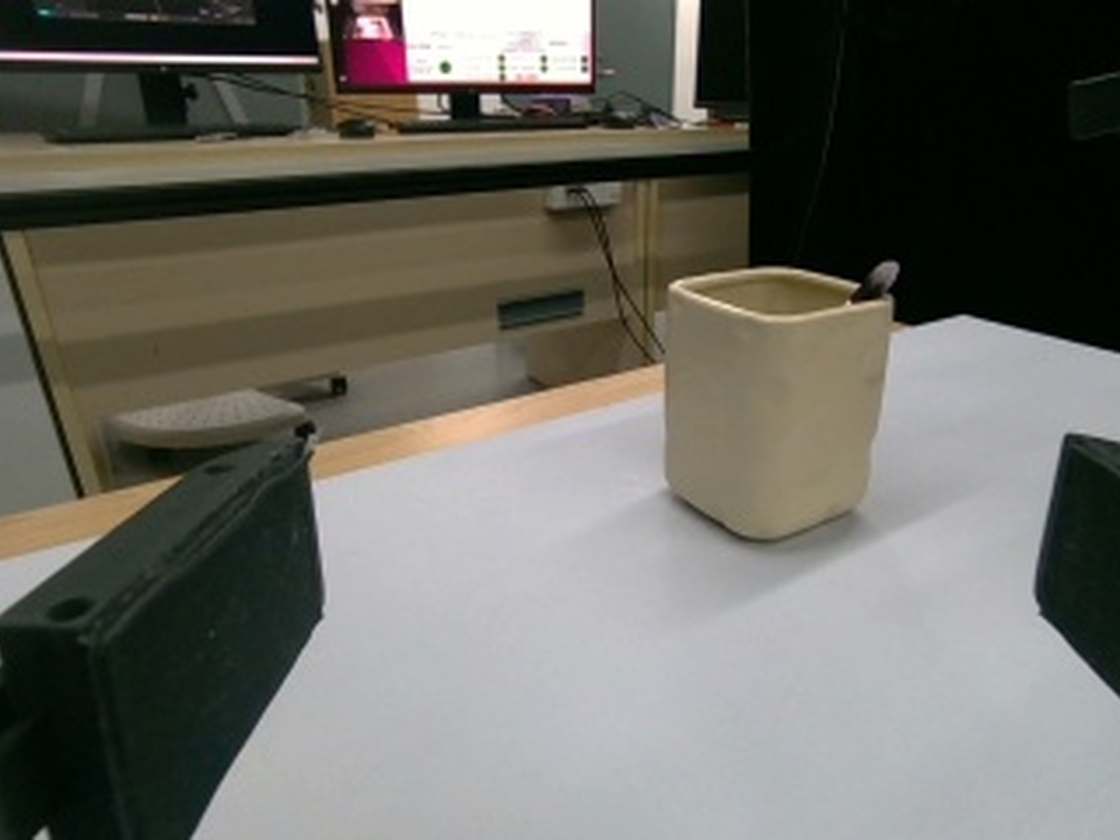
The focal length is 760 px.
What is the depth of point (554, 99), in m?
1.92
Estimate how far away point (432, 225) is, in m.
1.44
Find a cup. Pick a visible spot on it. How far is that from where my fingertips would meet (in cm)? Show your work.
Where the fingertips would meet: at (661, 470), depth: about 11.4 cm
Cup: at (778, 348), depth: about 30.2 cm
Ahead = object depth - fingertip depth = 30.2 - 11.4 = 18.8 cm
Right of the fingertips: about 6.3 cm
Down from the fingertips: about -3.6 cm
Distance = sqrt(ahead^2 + right^2 + down^2) = sqrt(18.8^2 + 6.3^2 + (-3.6)^2) = 20.2 cm
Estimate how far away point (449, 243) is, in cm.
146.6
